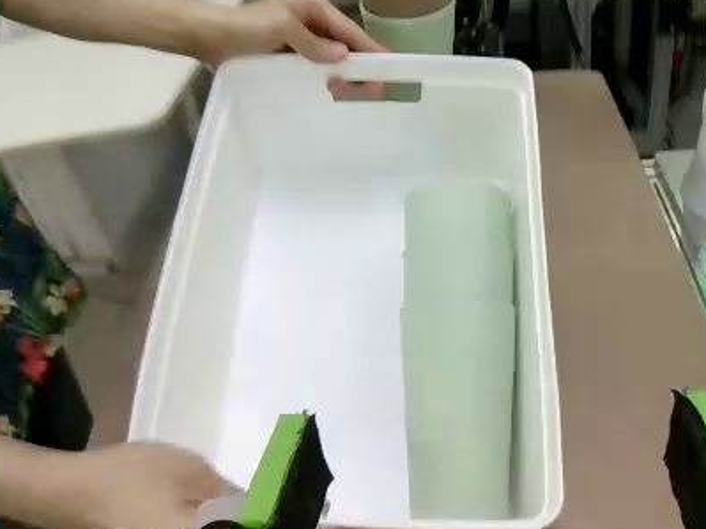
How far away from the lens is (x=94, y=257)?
7.622ft

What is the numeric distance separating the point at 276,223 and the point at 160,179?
2306 mm

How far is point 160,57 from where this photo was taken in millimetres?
1259

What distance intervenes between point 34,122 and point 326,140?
0.883 m

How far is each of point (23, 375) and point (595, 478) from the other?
63.8cm

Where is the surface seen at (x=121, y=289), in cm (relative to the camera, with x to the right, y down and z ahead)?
(-82.7, 9.4, 218.9)

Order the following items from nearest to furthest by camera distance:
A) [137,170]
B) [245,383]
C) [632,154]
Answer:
[245,383] < [632,154] < [137,170]

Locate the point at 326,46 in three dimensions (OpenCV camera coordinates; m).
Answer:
(-0.023, -0.167, 0.475)

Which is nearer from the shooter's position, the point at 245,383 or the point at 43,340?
the point at 245,383

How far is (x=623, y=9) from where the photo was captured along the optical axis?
6.865ft

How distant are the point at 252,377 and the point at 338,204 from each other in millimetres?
175

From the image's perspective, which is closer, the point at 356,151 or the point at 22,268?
the point at 356,151

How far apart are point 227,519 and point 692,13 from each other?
2166mm

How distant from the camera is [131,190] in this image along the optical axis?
2487 mm

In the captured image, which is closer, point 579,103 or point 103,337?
point 579,103

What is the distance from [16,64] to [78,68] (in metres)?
0.280

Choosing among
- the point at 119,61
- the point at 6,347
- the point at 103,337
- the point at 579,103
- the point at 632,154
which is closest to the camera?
the point at 6,347

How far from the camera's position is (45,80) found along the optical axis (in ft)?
4.303

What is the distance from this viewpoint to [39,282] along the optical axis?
0.735m

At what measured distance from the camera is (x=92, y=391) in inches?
73.50

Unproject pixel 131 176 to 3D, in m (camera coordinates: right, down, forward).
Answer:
(-0.905, -0.347, 2.491)

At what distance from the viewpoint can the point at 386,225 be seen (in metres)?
0.556

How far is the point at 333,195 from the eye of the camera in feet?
1.916
